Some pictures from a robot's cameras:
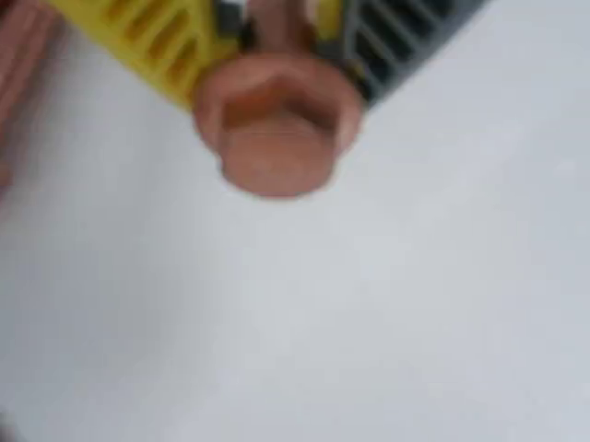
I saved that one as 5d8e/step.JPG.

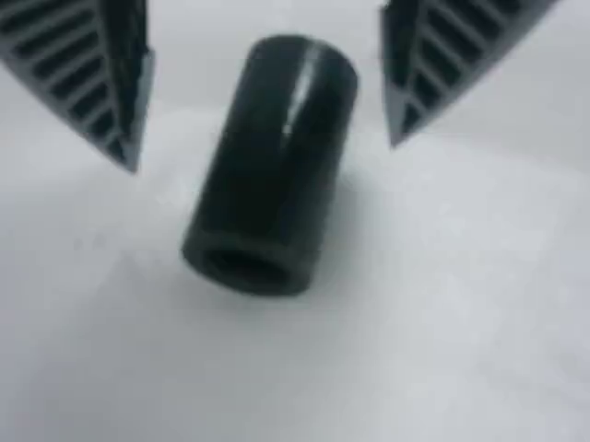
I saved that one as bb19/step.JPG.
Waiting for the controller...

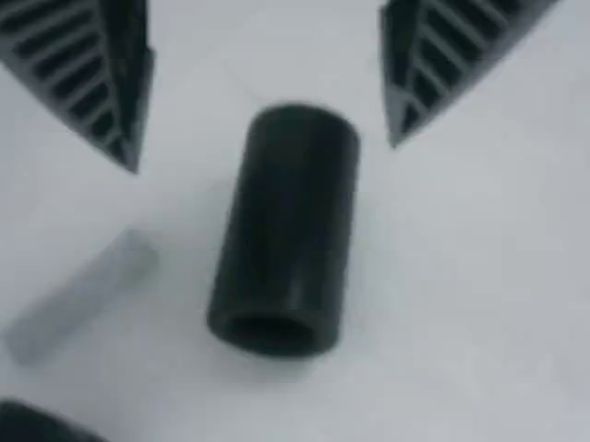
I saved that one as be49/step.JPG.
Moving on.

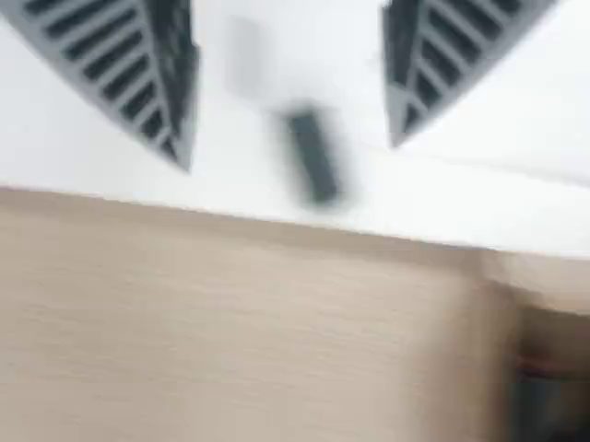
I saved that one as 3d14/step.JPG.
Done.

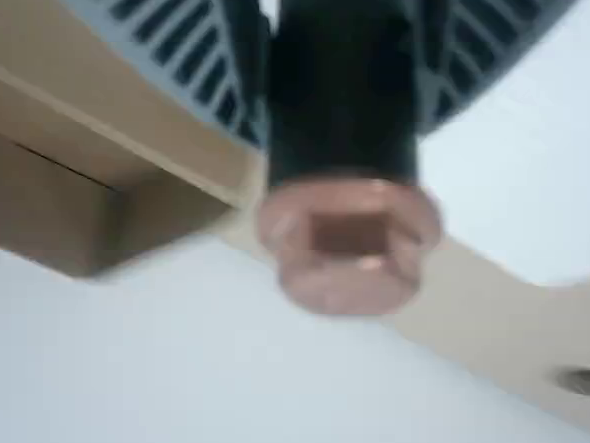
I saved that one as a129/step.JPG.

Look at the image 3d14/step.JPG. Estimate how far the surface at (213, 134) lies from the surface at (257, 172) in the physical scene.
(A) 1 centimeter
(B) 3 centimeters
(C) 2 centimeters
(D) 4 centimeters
(D) 4 centimeters
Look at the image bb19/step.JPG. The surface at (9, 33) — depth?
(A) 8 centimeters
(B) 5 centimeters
(A) 8 centimeters
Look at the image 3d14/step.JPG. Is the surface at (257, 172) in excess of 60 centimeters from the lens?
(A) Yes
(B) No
(B) No
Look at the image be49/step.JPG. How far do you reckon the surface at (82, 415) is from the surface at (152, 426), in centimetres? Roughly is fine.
4 centimeters
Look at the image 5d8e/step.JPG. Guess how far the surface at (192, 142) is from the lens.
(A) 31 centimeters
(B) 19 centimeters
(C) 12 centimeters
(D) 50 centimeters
(B) 19 centimeters
